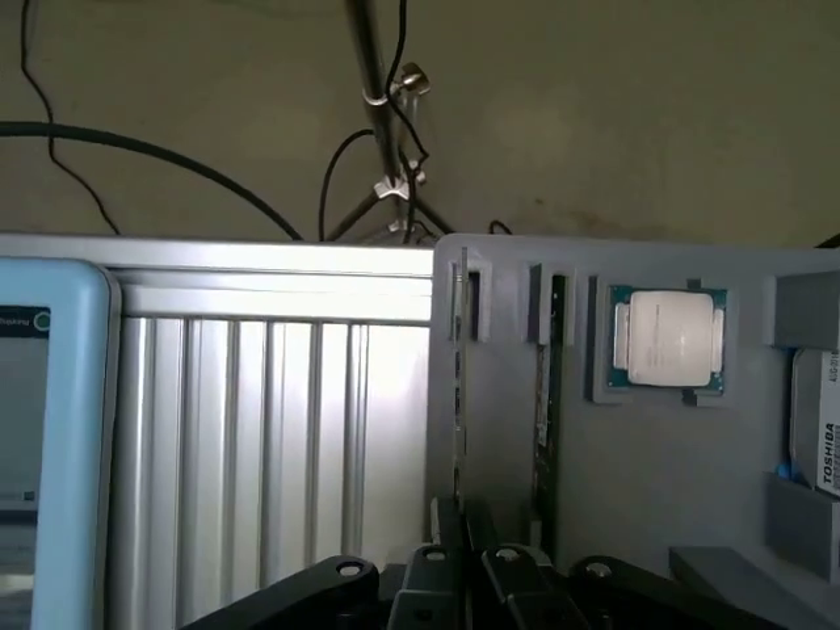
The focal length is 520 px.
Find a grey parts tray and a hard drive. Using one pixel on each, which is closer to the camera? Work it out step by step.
Grey parts tray: at (656, 499), depth ≈ 24.1 cm
Hard drive: at (820, 425), depth ≈ 21.6 cm
Comparison: 21.6 < 24.1
Closer to the camera: hard drive
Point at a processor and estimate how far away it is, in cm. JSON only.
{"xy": [663, 339], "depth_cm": 22.8}
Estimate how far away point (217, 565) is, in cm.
24.7
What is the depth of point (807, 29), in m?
1.115
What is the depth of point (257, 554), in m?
0.246
